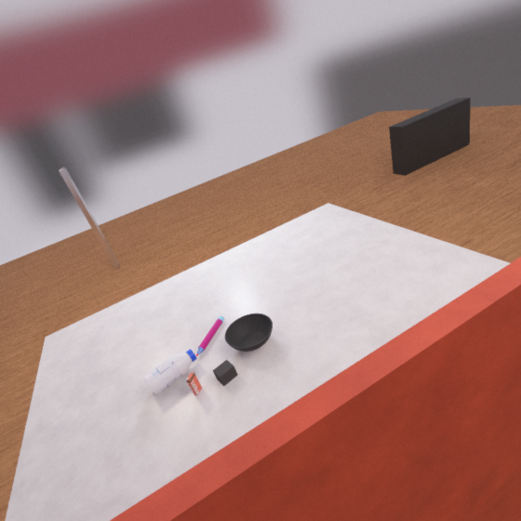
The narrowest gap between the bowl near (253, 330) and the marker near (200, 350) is 64 mm.
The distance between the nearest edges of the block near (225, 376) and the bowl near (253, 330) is 32 mm.
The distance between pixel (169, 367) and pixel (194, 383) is 79 mm.
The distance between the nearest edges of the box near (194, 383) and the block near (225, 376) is 37 mm.
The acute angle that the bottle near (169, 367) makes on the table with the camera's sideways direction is 39 deg.
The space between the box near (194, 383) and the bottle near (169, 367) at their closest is 49 mm.
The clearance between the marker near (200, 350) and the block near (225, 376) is 100 mm.
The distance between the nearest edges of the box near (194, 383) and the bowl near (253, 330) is 103 mm.
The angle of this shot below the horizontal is 28 deg.
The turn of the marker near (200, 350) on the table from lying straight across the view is 68 deg.
